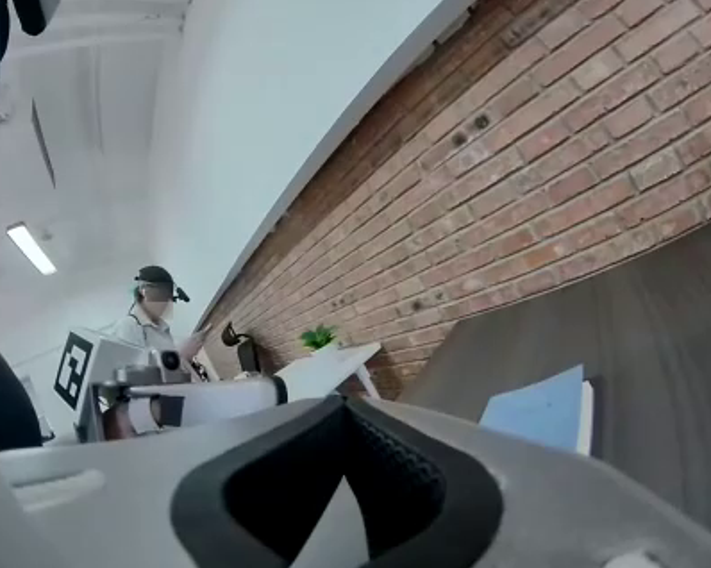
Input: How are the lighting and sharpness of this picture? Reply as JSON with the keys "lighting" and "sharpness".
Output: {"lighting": "bright indoor light", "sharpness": "somewhat soft, with little fine detail"}
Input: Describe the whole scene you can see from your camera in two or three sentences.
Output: The view is tilted and looks over a grey and black gripper in an indoor room with white walls and ceiling and a large red-brick wall. A person in a dark cap and a light top stands in the background on the left, near a white table and a green plant. A light blue book or notebook lies on a dark surface on the right.
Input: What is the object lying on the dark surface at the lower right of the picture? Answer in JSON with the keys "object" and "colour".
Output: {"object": "book or notebook", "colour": "light blue"}
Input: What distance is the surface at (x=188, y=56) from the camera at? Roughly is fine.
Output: Approximately 41 inches
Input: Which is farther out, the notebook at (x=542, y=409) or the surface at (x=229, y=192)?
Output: The surface at (x=229, y=192)
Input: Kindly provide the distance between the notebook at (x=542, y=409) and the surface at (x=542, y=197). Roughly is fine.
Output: Approximately 18 inches
